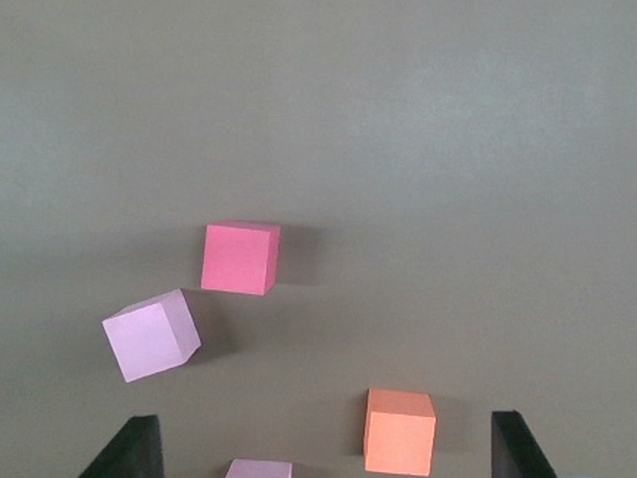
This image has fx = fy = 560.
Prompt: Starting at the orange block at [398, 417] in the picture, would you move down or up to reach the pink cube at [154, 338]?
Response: Up

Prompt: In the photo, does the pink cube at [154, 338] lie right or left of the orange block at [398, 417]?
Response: Left

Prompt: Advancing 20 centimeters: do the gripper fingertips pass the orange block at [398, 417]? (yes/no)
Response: No

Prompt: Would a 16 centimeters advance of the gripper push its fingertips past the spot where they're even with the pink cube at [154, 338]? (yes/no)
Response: No

